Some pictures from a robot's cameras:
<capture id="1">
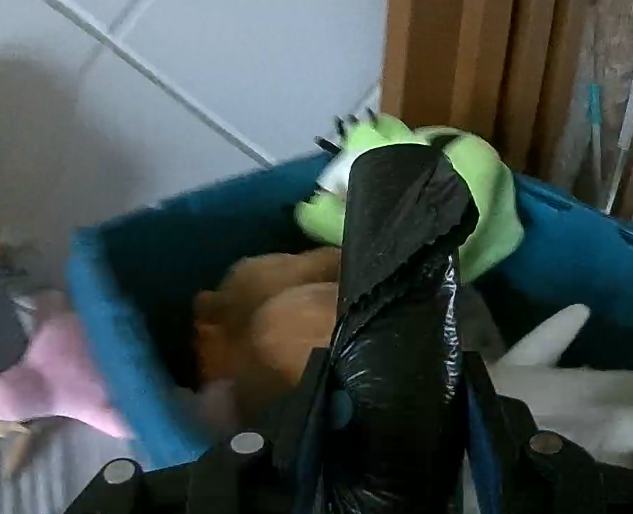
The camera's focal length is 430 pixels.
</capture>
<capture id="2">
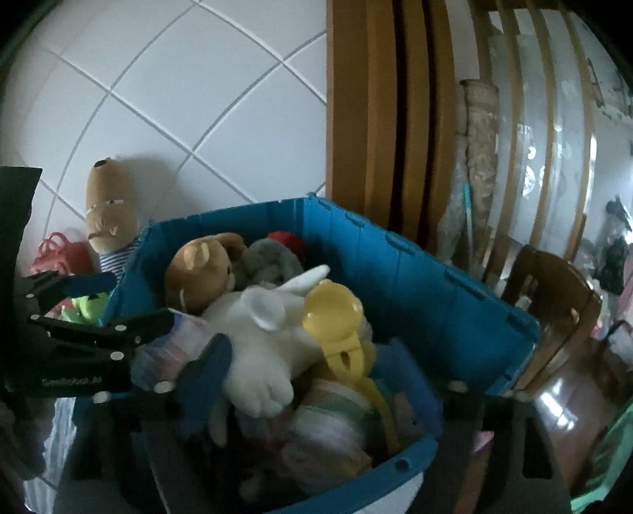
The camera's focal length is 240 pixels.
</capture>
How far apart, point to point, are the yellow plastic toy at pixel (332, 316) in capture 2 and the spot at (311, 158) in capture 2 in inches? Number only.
27.7
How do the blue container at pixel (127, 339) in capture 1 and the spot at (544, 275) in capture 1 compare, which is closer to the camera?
blue container at pixel (127, 339) in capture 1
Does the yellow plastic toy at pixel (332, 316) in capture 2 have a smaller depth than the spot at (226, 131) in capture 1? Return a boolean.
True
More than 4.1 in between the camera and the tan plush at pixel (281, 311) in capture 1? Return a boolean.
True
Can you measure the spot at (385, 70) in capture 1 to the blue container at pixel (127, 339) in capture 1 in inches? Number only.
23.8
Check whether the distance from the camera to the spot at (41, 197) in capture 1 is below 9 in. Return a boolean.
False
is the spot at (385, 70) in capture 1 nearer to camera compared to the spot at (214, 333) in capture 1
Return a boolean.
False
